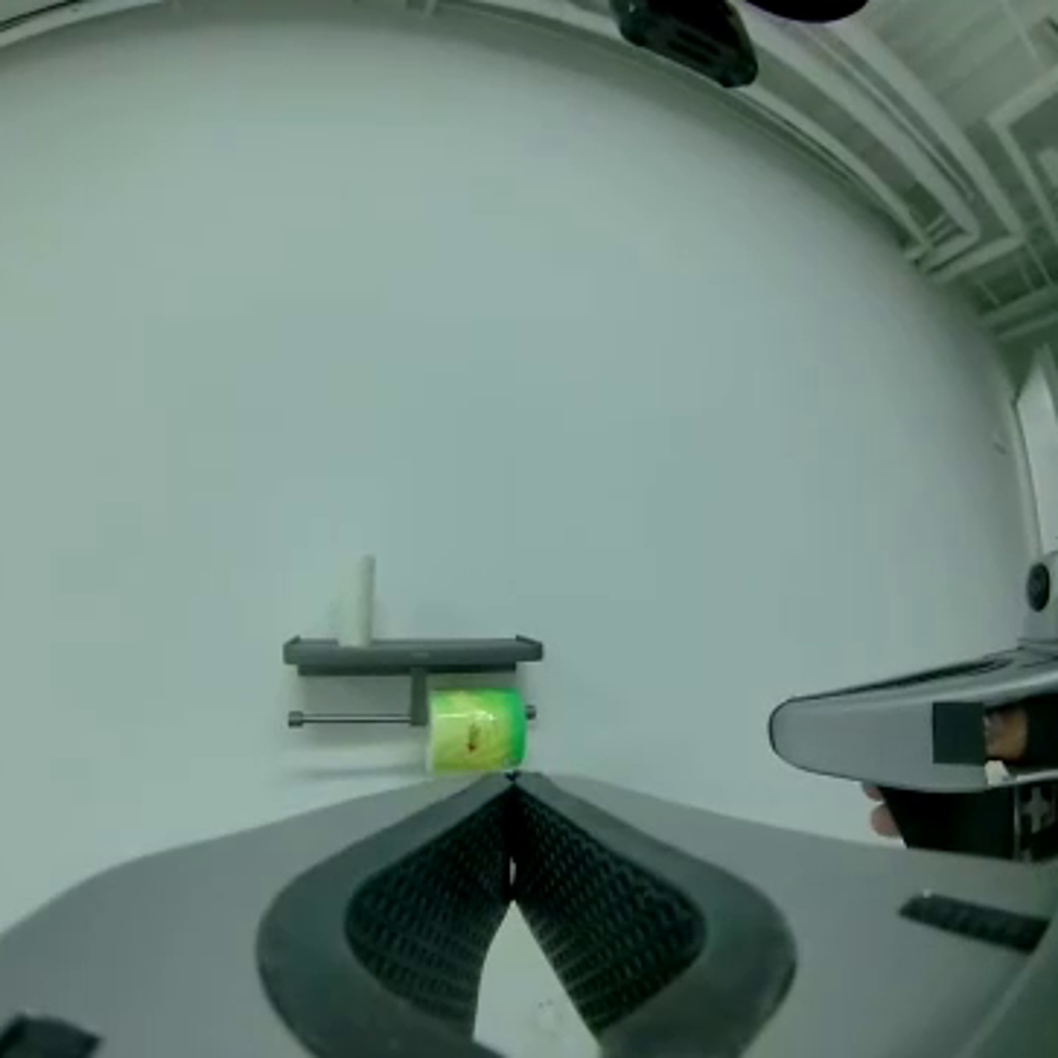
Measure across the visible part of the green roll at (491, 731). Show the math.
Real span ≈ 10.4 cm
Opposite edges: (429, 731), (526, 731)
Span in the image = 526 - 429 = 97 px
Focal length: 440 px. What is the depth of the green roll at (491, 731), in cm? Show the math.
Depth = focal length × real span / span in the image = 440 × 10.4 / 97 = 47.2 cm
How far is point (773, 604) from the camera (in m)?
0.763
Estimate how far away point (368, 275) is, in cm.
58.8
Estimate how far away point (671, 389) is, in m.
0.741
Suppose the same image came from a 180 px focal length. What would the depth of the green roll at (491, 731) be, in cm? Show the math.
Depth = focal length × real span / span in the image = 180 × 10.4 / 97 = 19.3 cm
